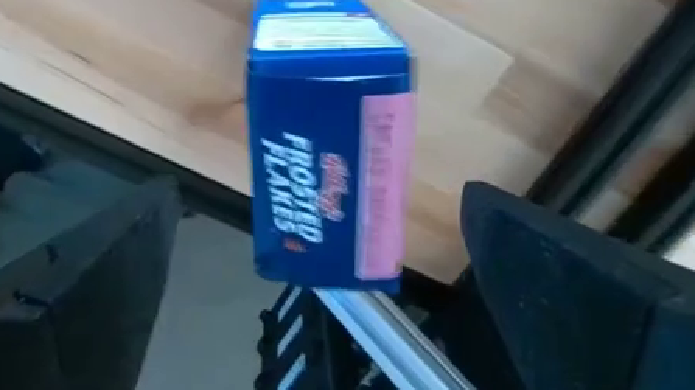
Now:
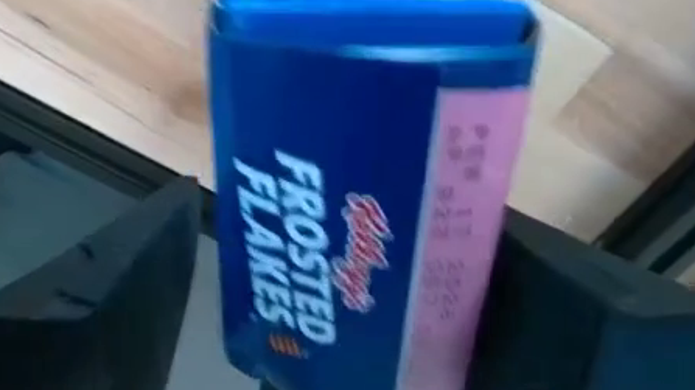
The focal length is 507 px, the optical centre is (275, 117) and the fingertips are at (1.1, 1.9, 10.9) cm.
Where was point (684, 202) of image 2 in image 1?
[575, 166]
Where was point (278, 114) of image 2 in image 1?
[284, 111]
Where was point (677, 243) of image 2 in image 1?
[573, 196]
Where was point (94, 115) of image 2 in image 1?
[125, 128]
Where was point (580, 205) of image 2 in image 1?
[507, 173]
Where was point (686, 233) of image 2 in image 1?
[579, 188]
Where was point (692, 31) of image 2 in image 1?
[567, 43]
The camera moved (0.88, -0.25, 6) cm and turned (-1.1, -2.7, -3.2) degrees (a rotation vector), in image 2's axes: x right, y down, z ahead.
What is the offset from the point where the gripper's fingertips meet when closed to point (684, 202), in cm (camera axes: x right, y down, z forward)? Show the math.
Same point in image 1: (575, 166)
Lens distortion: small
With the camera's turn undone = (575, 166) rotated by (1.1, 2.7, 3.2) degrees = (604, 175)
Parallax in x = 604 - 684 = -80 px
Pixels from centre = 604 - 275 = 329 px
Depth = (focal length · move right - pixels from centre · move ahead) / parallax = (507 · 0.88 - 329 · 6) / (-80) = (446.16 - 1974) / (-80) = -1527.84 / (-80) = 19.1 cm
Right of the camera ≈ 15.7 cm
Down from the camera ≈ 3.3 cm
From the fingertips = (right, down, depth) - fingertips = (15.7, 3.3, 19.1) - (1.1, 1.9, 10.9) = (14.6, 1.4, 8.2) cm
Between the fingers? no
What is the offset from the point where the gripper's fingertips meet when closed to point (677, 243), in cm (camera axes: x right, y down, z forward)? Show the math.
Same point in image 1: (573, 196)
Lens distortion: small
With the camera's turn undone = (573, 196) rotated by (1.1, 2.7, 3.2) degrees = (600, 206)
Parallax in x = 600 - 677 = -77 px
Pixels from centre = 600 - 275 = 325 px
Depth = (focal length · move right - pixels from centre · move ahead) / parallax = (507 · 0.88 - 325 · 6) / (-77) = (446.16 - 1950) / (-77) = -1503.84 / (-77) = 19.5 cm
Right of the camera ≈ 15.7 cm
Down from the camera ≈ 4.9 cm
From the fingertips = (right, down, depth) - fingertips = (15.7, 4.9, 19.5) - (1.1, 1.9, 10.9) = (14.6, 3.0, 8.6) cm
Between the fingers? no
